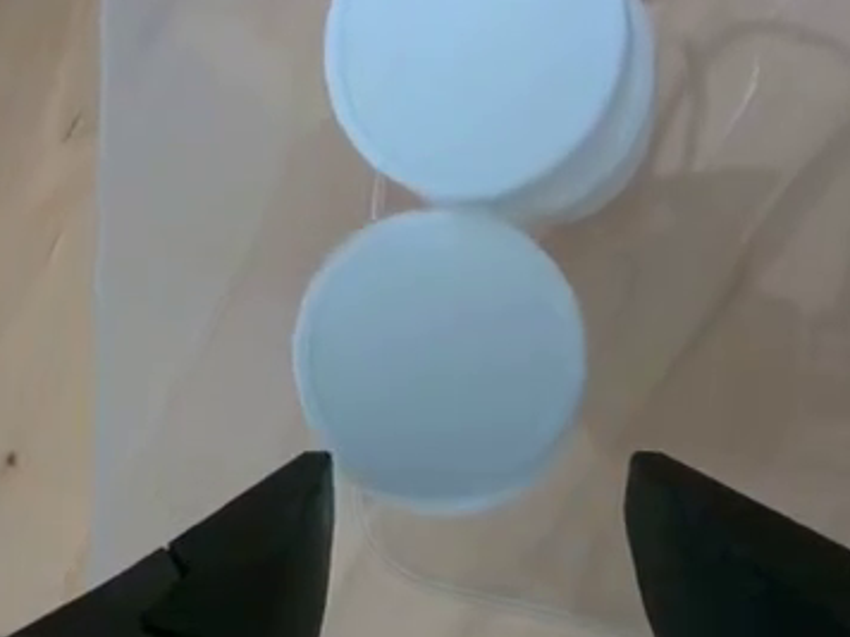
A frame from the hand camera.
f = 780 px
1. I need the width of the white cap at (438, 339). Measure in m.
0.038m.
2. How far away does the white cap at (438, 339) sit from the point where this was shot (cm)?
10.1cm.
